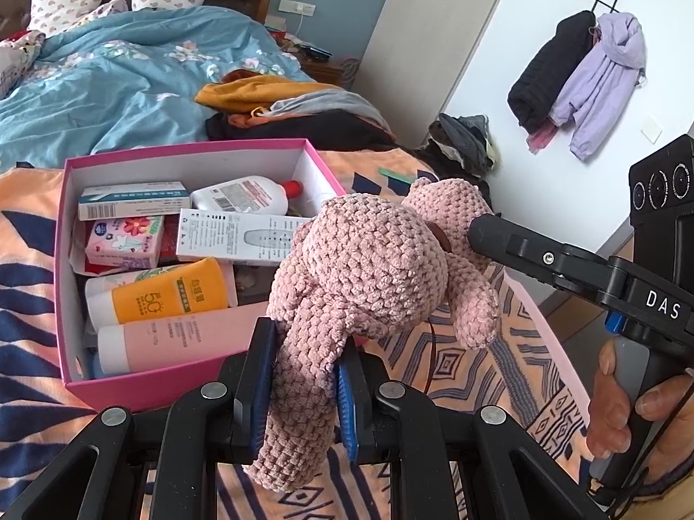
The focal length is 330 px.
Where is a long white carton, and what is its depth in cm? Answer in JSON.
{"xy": [239, 237], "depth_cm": 30.3}
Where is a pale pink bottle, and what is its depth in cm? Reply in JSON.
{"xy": [174, 343], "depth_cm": 23.6}
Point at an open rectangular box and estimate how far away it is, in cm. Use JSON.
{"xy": [131, 389], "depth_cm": 19.4}
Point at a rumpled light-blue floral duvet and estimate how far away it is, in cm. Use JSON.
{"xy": [99, 79], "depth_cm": 72.9}
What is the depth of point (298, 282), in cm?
10.8
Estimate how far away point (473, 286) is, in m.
0.110
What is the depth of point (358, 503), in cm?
24.7
